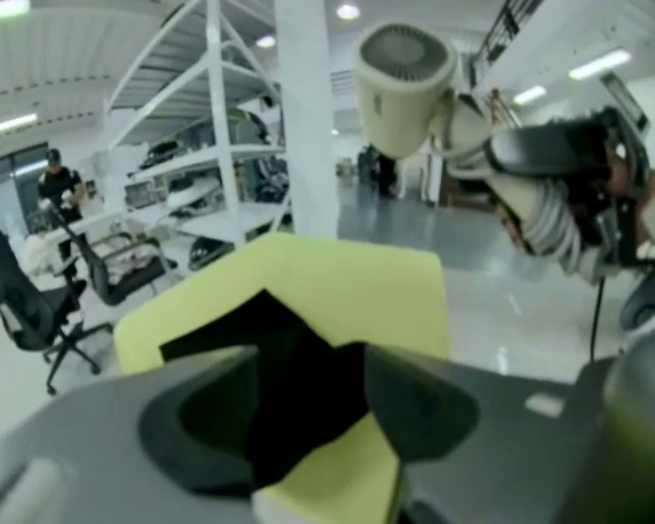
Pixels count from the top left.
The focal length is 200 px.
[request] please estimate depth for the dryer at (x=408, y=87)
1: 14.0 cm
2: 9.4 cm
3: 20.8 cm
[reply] 2
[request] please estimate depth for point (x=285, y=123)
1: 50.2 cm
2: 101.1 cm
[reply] 2
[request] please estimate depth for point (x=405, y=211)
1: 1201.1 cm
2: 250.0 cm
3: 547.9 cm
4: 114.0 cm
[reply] 2
